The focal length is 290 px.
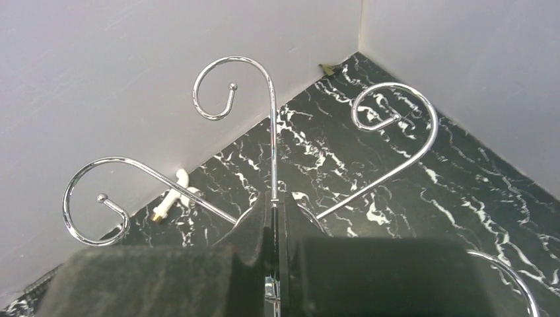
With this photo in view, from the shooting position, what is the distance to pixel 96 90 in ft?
1.165

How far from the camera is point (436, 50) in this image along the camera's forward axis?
18.53 inches

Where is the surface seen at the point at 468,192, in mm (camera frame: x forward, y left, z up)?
(479, -317, -52)

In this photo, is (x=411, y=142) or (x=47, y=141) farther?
(x=411, y=142)

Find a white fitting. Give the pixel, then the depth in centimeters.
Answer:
(173,198), 53.6 centimeters

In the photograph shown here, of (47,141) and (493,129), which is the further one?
(493,129)

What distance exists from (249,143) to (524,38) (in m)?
0.446

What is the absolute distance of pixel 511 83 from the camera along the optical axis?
398mm

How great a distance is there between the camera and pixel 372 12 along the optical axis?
54.1cm

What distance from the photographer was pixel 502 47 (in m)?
0.378

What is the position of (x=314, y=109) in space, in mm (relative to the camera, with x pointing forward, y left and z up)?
(592, -69, 106)

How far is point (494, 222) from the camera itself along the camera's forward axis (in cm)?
45.4

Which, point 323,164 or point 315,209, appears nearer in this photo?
point 315,209

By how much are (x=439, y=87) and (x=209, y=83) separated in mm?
409

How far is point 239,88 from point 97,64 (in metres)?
0.230

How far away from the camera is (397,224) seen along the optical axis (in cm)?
47.5

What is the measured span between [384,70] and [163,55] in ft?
1.455

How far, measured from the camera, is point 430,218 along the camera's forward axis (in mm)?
471
